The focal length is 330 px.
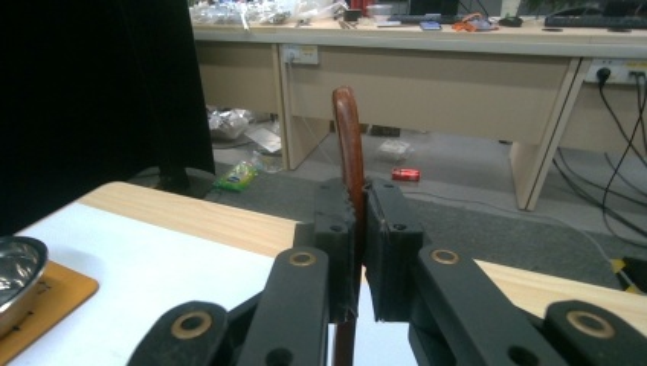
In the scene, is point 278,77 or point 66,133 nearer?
point 66,133

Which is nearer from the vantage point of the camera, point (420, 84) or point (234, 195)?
point (420, 84)

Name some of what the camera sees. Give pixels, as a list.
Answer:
- slim brown wooden handle [348,138]

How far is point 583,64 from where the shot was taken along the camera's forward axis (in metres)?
1.154

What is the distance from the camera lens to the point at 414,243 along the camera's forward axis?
75 mm

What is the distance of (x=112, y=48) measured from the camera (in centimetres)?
131.7

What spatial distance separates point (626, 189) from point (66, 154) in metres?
2.500

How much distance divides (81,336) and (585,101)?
1563 mm

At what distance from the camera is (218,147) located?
7.208 feet

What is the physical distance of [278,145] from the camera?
2032mm

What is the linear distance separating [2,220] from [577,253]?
2046 millimetres

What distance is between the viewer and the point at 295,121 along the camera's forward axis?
1796 millimetres

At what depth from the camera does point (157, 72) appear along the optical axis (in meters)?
1.351

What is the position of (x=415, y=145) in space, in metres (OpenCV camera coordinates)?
(0.594, -0.245, 2.137)

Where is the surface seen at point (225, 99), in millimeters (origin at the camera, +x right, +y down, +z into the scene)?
(-545, -464, 1833)

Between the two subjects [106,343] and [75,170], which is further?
[75,170]

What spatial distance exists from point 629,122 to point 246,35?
5.182ft

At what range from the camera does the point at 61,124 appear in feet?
3.927
